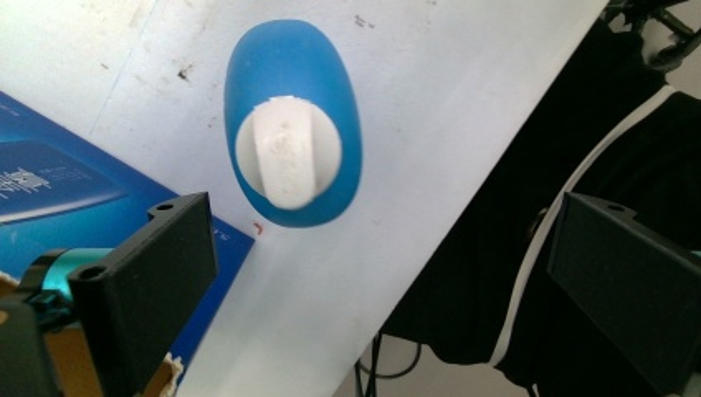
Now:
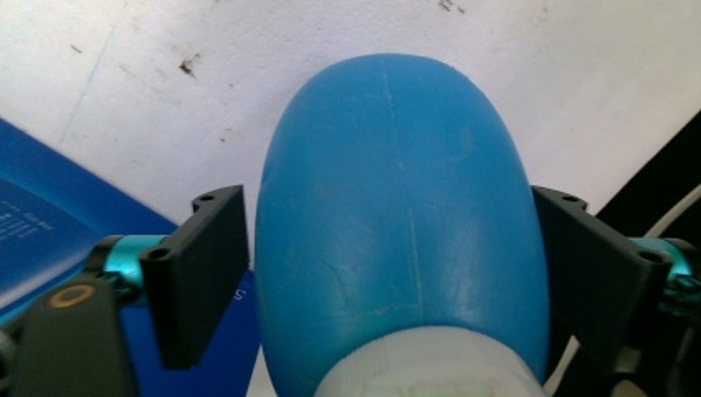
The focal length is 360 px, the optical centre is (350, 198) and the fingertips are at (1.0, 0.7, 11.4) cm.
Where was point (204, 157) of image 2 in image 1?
[196, 140]
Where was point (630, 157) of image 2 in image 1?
[509, 122]
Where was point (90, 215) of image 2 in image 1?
[116, 178]
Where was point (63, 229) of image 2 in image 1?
[100, 180]
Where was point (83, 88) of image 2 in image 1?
[108, 94]
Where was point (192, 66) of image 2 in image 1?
[187, 74]
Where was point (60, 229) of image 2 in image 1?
[97, 180]
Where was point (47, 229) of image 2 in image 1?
[88, 178]
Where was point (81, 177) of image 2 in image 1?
[106, 157]
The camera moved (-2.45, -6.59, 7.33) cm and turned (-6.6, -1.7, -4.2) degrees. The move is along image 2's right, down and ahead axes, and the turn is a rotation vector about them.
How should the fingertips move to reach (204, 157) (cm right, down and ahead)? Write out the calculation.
Same point in image 1: (196, 140)
Lens distortion: small
Without the rotation = (196, 140) rotated by (6.6, 1.7, 4.2) degrees = (211, 86)
Parallax in y = 86 - 157 = -71 px
Pixels from centre = 86 - 198 = -112 px
Depth = (focal length * move down - pixels from centre * move ahead) / parallax = (360 * (-6.59) - (-112) * 7.33) / (-71) = (-2372.4 - (-820.96)) / (-71) = -1551.44 / (-71) = 21.9 cm
Right of the camera = (x - centre x) * depth / focal length = (204 - 350) * 21.9 / 360 = -8.9 cm
Down from the camera = (y - centre y) * depth / focal length = (157 - 198) * 21.9 / 360 = -2.5 cm
From the fingertips = (right, down, depth) - fingertips = (-8.9, -2.5, 21.9) - (1.0, 0.7, 11.4) = (-9.9, -3.2, 10.5) cm
Would closing now pinch that exact spot? no
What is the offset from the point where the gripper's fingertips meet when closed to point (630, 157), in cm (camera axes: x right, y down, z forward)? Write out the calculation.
Same point in image 1: (509, 122)
Lens distortion: small
Without the rotation = (509, 122) rotated by (6.6, 1.7, 4.2) degrees = (534, 89)
Parallax in x = 534 - 630 = -96 px
Pixels from centre = 534 - 350 = 184 px
Depth = (focal length * move right - pixels from centre * move ahead) / parallax = (360 * (-2.45) - 184 * 7.33) / (-96) = (-882 - 1348.72) / (-96) = -2230.72 / (-96) = 23.2 cm
Right of the camera: about 18.3 cm
Down from the camera: about -2.7 cm
From the fingertips = (right, down, depth) - fingertips = (18.3, -2.7, 23.2) - (1.0, 0.7, 11.4) = (17.3, -3.4, 11.8) cm
Would closing now pinch that exact spot? no
